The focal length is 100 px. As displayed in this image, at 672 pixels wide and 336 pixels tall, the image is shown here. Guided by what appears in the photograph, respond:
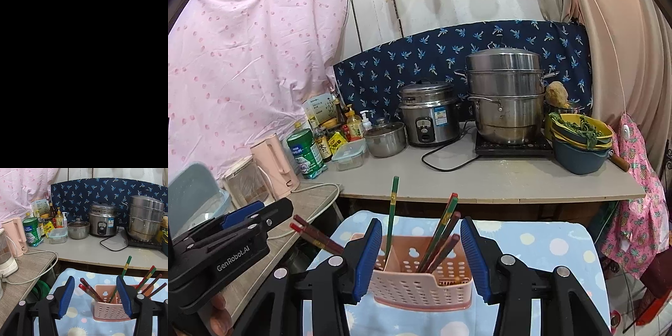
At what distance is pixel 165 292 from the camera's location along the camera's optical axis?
348mm

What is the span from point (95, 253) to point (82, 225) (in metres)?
0.268

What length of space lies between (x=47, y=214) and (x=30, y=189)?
0.339 meters

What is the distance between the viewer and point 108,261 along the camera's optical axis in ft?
1.790

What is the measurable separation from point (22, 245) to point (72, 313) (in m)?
0.513

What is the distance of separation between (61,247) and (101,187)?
2.230ft

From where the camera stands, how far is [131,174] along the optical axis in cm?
73.1

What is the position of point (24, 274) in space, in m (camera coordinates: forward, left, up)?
(0.433, 0.306, -0.113)

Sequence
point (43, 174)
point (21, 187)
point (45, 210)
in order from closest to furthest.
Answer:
point (21, 187)
point (43, 174)
point (45, 210)

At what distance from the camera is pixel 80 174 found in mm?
879

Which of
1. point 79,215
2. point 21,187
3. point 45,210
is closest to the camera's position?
point 21,187

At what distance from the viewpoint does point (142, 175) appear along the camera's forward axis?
27.44 inches

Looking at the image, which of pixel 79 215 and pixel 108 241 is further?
pixel 79 215

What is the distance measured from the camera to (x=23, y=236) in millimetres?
514

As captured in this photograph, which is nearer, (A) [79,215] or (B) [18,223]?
(B) [18,223]

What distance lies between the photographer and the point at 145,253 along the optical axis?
594 mm

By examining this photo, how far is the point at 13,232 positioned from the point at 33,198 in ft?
1.725

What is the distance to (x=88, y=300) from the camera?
37.6 cm

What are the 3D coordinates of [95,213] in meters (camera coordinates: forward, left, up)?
(0.729, -0.083, 0.300)

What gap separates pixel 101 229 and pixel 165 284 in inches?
25.23

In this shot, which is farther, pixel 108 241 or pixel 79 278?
pixel 108 241

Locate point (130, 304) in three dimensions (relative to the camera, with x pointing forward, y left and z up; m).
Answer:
(0.067, -0.037, -0.043)

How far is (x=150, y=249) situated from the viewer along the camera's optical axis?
0.637 m
